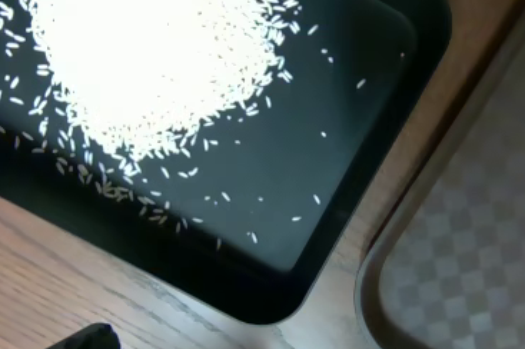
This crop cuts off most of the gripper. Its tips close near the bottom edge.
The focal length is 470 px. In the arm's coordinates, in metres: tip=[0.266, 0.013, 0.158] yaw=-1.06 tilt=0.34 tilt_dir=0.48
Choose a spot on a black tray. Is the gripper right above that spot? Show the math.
Black tray: pixel (375, 5)
Going straight down, the gripper lands at: (328, 209)
Offset right in the image ≈ 0.025 m
Offset up in the image ≈ 0.110 m
Image right, in the arm's axes = (cos(yaw), sin(yaw)) = (cos(-1.06), sin(-1.06)) = (0.489, -0.872)
Image up, in the arm's axes = (-sin(yaw), cos(yaw)) = (0.872, 0.489)
Move = offset right * image right + offset up * image up = 0.025 * (0.489, -0.872) + 0.110 * (0.872, 0.489) = (0.108, 0.032) m
New position = tip + move = (0.266, 0.013) + (0.108, 0.032) = (0.374, 0.045) m
Length of the move = sqrt(0.108^2 + 0.032^2) = 0.113 m
Lined up (within 0.02 m)? 0.113 >= 0.02, so no
